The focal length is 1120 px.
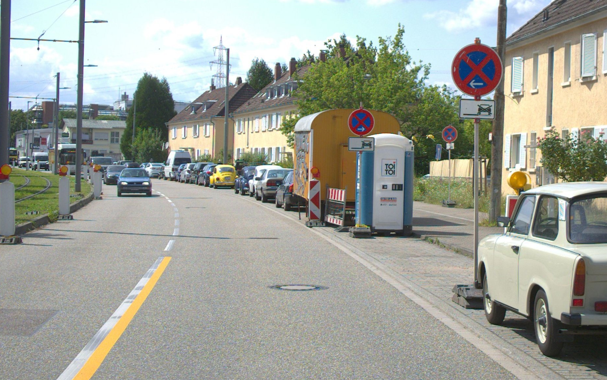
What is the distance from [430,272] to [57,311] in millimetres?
6661

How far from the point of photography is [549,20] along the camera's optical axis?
43526mm

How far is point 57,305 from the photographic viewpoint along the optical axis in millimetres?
12537

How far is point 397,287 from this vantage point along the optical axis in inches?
580

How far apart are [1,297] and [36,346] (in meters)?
3.71

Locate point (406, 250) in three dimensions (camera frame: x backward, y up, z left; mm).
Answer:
(-21574, -1150, -1986)

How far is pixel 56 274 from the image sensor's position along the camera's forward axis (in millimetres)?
15724

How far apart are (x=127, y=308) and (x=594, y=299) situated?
5.65m

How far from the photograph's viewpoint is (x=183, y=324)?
11119 millimetres

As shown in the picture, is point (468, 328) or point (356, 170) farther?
point (356, 170)

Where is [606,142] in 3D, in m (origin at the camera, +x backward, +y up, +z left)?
(-31.38, 1.32, -8.50)

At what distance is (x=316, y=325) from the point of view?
11.1 m

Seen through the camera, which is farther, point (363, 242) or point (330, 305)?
point (363, 242)

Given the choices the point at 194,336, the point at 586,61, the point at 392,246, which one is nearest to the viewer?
the point at 194,336

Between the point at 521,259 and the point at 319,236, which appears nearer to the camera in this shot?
the point at 521,259

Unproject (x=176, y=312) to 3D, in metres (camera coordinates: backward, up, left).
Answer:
(-12.01, -1.30, 1.36)

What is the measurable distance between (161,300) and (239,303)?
3.08 feet

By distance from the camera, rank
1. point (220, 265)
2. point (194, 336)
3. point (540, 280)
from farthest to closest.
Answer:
1. point (220, 265)
2. point (194, 336)
3. point (540, 280)

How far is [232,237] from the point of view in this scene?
24635 millimetres

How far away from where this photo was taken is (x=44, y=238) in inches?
913

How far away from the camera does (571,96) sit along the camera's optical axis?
38098mm

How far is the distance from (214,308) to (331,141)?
56.9ft

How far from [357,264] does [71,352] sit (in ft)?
30.8
